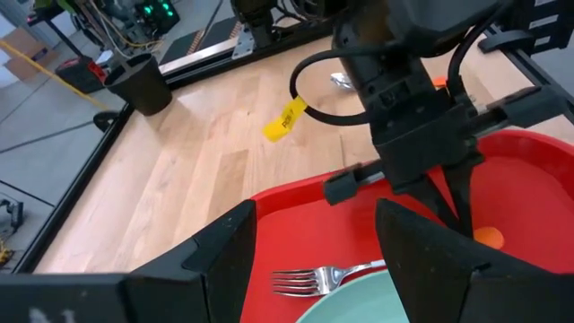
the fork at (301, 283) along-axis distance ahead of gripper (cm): 12.8
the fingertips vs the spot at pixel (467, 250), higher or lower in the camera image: higher
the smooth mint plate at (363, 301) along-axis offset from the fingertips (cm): 8.3
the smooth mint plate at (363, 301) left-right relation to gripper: right
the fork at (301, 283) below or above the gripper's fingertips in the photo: below
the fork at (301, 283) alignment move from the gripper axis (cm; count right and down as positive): [0.1, 14.8]
